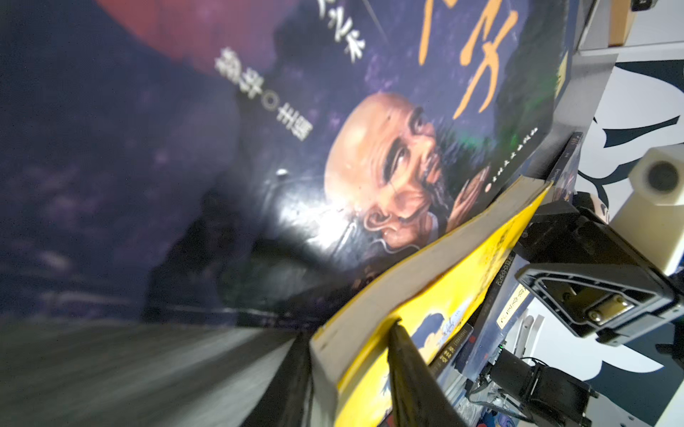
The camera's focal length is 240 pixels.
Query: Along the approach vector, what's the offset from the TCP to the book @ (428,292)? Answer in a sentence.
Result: In the pointing direction, the distance still to close between the jaws and the book @ (428,292) is 0.6 cm.
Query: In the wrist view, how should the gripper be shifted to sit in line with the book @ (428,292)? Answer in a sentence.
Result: The end effector points straight at the book @ (428,292) after shifting 3.1 cm right and 1.8 cm up.
